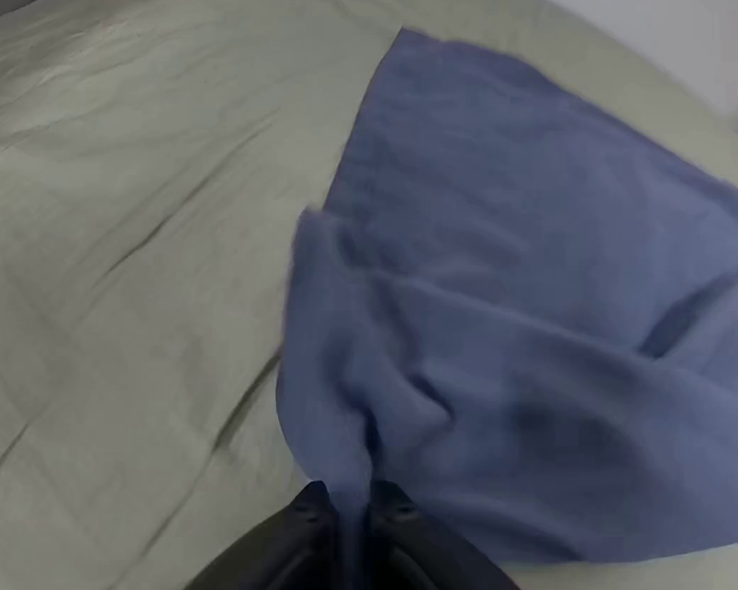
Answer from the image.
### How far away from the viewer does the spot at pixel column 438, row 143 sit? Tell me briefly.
231 mm, roughly.

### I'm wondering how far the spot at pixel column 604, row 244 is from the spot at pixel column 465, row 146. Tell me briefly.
106 mm or so.

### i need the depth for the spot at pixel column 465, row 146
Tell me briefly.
Approximately 237 mm.

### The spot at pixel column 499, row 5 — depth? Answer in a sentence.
I'd estimate 499 mm.

